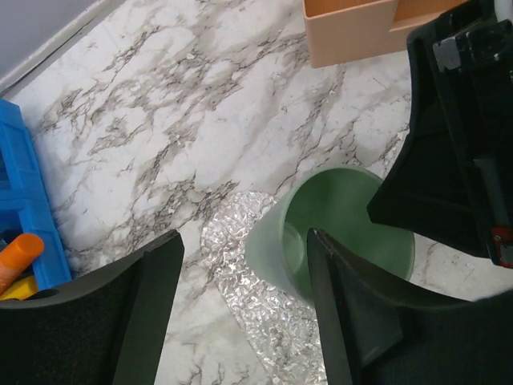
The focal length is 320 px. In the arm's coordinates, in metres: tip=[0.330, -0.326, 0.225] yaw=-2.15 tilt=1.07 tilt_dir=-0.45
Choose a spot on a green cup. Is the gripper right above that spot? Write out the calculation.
Green cup: at (330, 200)
Spot straight below the gripper: (263, 239)
Gap right in the image ~ 0.041 m
Gap up in the image ~ 0.029 m
Image right, in the arm's axes = (cos(yaw), sin(yaw)) = (cos(-2.15), sin(-2.15)) = (-0.547, -0.837)
Image up, in the arm's axes = (-sin(yaw), cos(yaw)) = (0.837, -0.547)
Move = gap right * image right + gap up * image up = 0.041 * (-0.547, -0.837) + 0.029 * (0.837, -0.547) = (0.002, -0.050) m
Target = tip + move = (0.330, -0.326) + (0.002, -0.050) = (0.332, -0.376) m
Length of the move = sqrt(0.002**2 + (-0.050)**2) = 0.050 m
Lined up (within 0.02 m)? 0.050 >= 0.02, so no
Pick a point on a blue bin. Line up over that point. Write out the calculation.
Blue bin: at (26, 212)
Spot straight below the gripper: (263, 239)
Gap right in the image ~ -0.312 m
Gap up in the image ~ 0.042 m
Image right, in the arm's axes = (cos(yaw), sin(yaw)) = (cos(-2.15), sin(-2.15)) = (-0.547, -0.837)
Image up, in the arm's axes = (-sin(yaw), cos(yaw)) = (0.837, -0.547)
Move = gap right * image right + gap up * image up = -0.312 * (-0.547, -0.837) + 0.042 * (0.837, -0.547) = (0.206, 0.238) m
Target = tip + move = (0.330, -0.326) + (0.206, 0.238) = (0.536, -0.088) m
Length of the move = sqrt(0.206**2 + 0.238**2) = 0.315 m
Lined up already (within 0.02 m)? 0.315 >= 0.02, so no
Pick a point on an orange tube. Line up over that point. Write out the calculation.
Orange tube: at (20, 253)
Spot straight below the gripper: (263, 239)
Gap right in the image ~ -0.280 m
Gap up in the image ~ -0.005 m
Image right, in the arm's axes = (cos(yaw), sin(yaw)) = (cos(-2.15), sin(-2.15)) = (-0.547, -0.837)
Image up, in the arm's axes = (-sin(yaw), cos(yaw)) = (0.837, -0.547)
Move = gap right * image right + gap up * image up = -0.280 * (-0.547, -0.837) + (-0.005) * (0.837, -0.547) = (0.149, 0.237) m
Target = tip + move = (0.330, -0.326) + (0.149, 0.237) = (0.479, -0.089) m
Length of the move = sqrt(0.149**2 + 0.237**2) = 0.280 m
Lined up already (within 0.02 m)? 0.280 >= 0.02, so no
